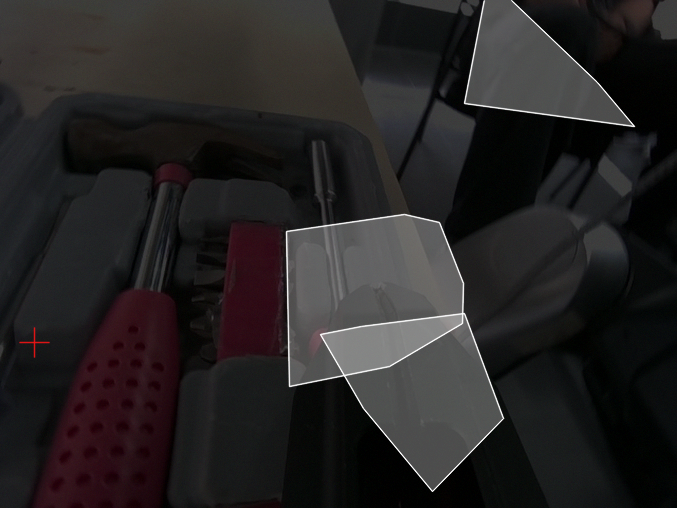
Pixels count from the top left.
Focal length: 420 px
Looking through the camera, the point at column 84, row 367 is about 9.1 cm away.
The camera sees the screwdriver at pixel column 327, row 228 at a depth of 13.8 cm.
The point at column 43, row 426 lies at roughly 8.9 cm from the camera.
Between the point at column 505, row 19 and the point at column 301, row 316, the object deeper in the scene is the point at column 505, row 19.
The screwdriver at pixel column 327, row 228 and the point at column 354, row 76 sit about 15.2 cm from each other.
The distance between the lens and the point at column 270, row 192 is 14.0 cm.
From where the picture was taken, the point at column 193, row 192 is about 13.5 cm away.
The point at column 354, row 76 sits 25.2 cm from the camera.
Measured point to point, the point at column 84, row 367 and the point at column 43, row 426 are 1.5 cm apart.
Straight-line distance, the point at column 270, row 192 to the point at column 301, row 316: 4.8 cm.
